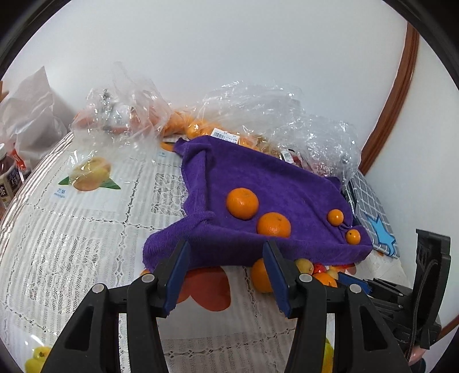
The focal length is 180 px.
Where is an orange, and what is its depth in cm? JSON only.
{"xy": [241, 200], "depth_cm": 20.7}
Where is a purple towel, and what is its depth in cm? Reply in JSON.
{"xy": [215, 166], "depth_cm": 29.3}
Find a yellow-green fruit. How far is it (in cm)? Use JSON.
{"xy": [305, 266], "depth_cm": 17.2}
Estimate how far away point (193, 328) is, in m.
0.11
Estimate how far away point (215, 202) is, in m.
0.23
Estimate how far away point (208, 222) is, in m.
0.15
